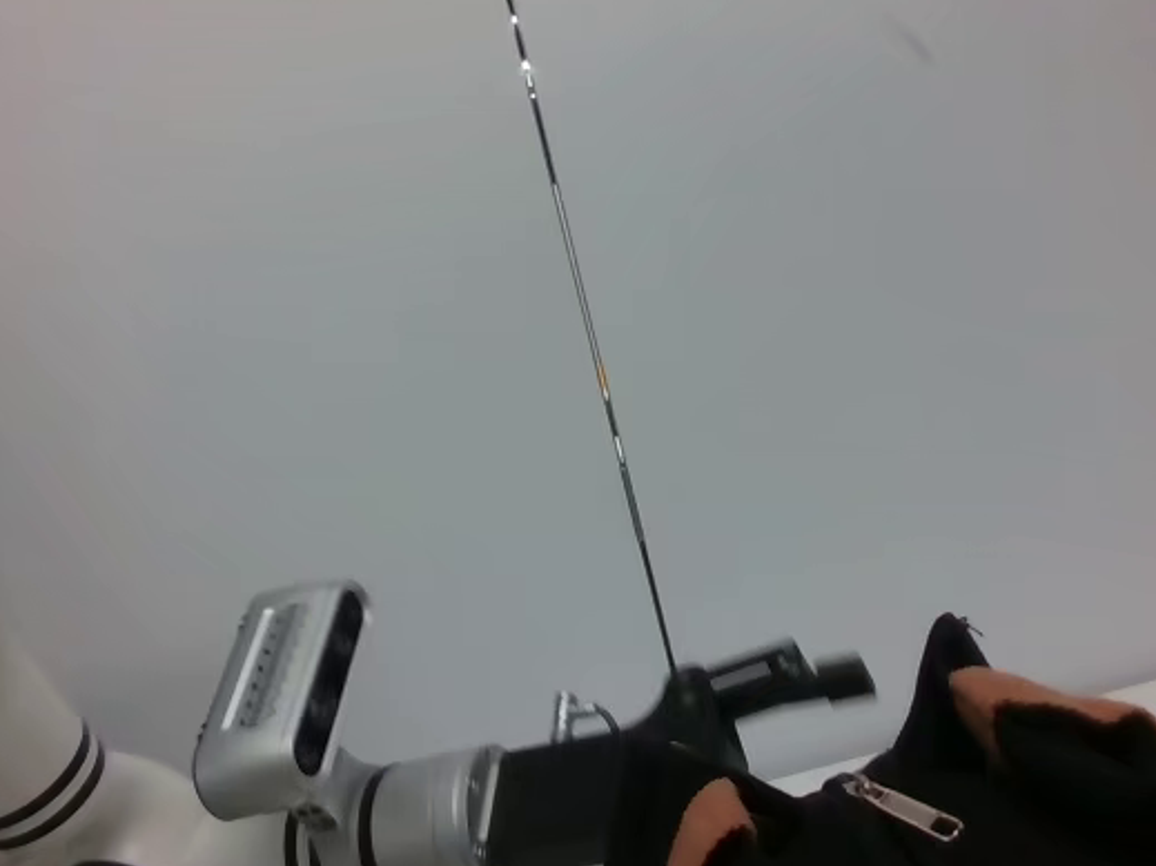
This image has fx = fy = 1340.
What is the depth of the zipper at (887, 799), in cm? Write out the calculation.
Real span: about 3.3 cm
Edges: (843, 777), (959, 835)
Span in the image = sqrt((959 - 843)^2 + (835 - 777)^2) = 130 px
Distance from the camera = focal length * real span / span in the image = 1340 * 3.3 / 130 = 34.0 cm
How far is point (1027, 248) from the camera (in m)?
0.847
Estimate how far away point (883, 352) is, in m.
0.845
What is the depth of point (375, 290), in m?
0.825
